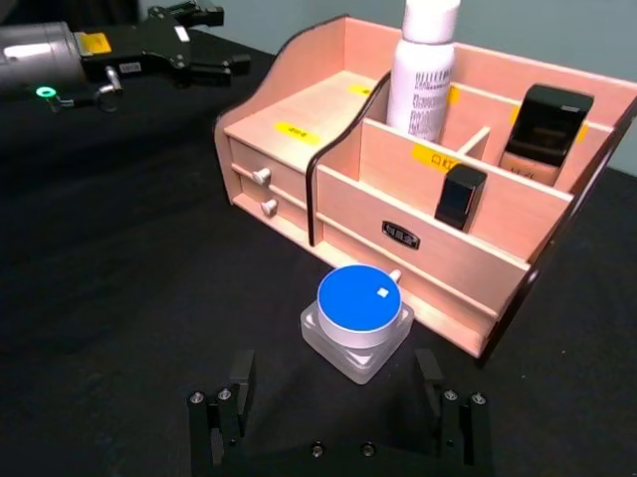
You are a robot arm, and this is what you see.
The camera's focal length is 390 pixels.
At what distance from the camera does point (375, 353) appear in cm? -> 24.6 centimeters
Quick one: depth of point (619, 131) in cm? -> 23.2 centimeters
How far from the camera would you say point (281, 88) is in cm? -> 38.1 centimeters
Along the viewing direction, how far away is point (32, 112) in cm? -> 56.3 centimeters
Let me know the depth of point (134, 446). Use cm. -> 24.1 centimeters
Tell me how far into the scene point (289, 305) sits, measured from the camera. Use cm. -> 31.3 centimeters
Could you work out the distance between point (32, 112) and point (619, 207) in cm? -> 74.9 centimeters
